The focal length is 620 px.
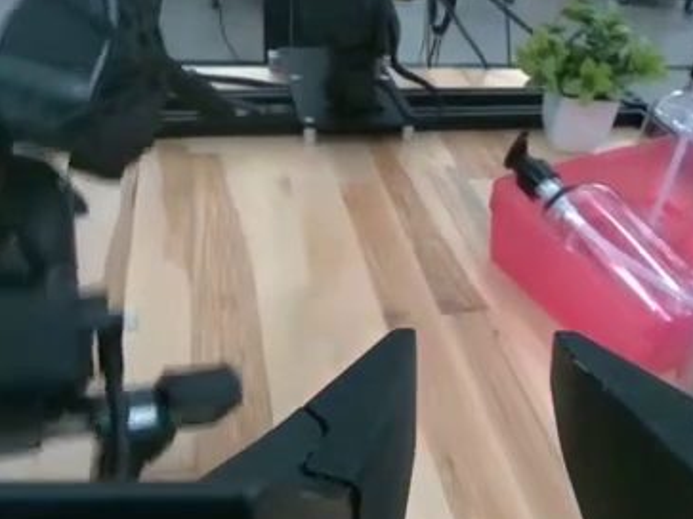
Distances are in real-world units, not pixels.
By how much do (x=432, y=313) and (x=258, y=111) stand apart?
1.050 feet

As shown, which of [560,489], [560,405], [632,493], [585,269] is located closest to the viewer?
[632,493]

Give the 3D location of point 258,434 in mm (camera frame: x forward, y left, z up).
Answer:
(394, 52, -107)

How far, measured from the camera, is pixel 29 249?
0.290 meters

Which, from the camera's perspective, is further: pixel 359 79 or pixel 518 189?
pixel 359 79

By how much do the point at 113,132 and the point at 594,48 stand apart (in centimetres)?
50.0

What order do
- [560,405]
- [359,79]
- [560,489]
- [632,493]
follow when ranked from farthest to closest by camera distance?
[359,79]
[560,489]
[560,405]
[632,493]

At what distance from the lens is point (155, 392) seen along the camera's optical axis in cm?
30.6

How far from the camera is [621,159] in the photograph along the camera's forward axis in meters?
0.561

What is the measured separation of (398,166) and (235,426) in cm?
34.7

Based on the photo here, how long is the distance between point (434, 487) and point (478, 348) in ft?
0.392

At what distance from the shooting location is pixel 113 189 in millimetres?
595

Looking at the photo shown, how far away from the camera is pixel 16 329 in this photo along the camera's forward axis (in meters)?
0.254

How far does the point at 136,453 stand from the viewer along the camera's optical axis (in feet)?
0.984

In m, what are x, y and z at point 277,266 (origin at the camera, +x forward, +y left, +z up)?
(0.519, 0.054, -0.005)

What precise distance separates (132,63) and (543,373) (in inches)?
12.86

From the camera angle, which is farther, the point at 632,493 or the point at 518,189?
the point at 518,189

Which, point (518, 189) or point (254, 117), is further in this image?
point (254, 117)

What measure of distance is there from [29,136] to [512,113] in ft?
1.867

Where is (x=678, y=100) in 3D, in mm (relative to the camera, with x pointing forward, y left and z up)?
(509, -290, 140)

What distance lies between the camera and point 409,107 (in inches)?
28.29

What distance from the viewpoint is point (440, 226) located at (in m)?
0.573

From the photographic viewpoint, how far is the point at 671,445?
0.205 feet
